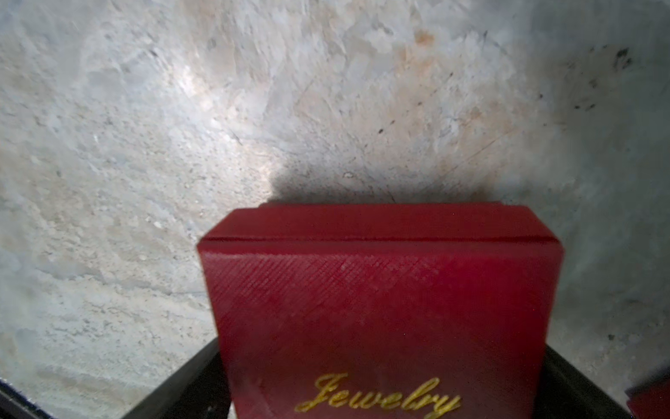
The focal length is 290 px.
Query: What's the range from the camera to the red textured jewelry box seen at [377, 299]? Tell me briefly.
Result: About 7 centimetres.
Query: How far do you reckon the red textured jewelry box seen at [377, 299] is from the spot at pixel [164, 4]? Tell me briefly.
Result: 10 centimetres or so.
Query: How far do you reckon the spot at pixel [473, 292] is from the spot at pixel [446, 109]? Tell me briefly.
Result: Estimated: 5 centimetres.
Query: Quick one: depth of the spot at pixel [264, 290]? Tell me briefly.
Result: It's about 8 centimetres away.
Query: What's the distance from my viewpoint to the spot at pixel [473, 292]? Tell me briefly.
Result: 7 centimetres from the camera.
